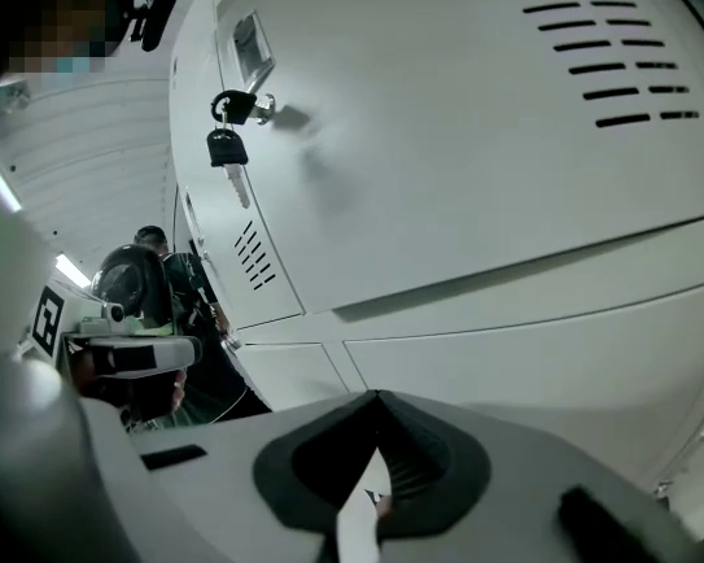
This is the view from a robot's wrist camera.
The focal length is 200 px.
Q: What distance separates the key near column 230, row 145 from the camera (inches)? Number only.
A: 3.6
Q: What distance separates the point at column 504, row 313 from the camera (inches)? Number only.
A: 3.0
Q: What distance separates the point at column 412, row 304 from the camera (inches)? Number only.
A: 4.2
